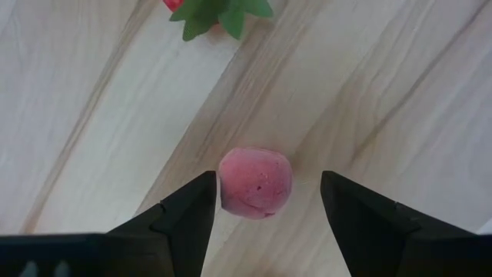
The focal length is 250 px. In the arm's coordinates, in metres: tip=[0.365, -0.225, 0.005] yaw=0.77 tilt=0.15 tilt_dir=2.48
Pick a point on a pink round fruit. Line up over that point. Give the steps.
Pink round fruit: at (255, 183)
Going straight down, the gripper lands at: (271, 184)
Offset right in the picture ≈ -0.006 m
Offset up in the picture ≈ 0.005 m
Picture right, in the arm's axes = (cos(yaw), sin(yaw)) = (cos(0.77), sin(0.77)) = (0.718, 0.696)
Picture up, in the arm's axes = (-sin(yaw), cos(yaw)) = (-0.696, 0.718)
Move = offset right * picture right + offset up * picture up = -0.006 * (0.718, 0.696) + 0.005 * (-0.696, 0.718) = (-0.008, -0.001) m
Target = tip + move = (0.365, -0.225) + (-0.008, -0.001) = (0.357, -0.226) m
Length of the move = sqrt((-0.008)^2 + (-0.001)^2) = 0.008 m
Already lined up (within 0.02 m)? 0.008 < 0.02, so yes
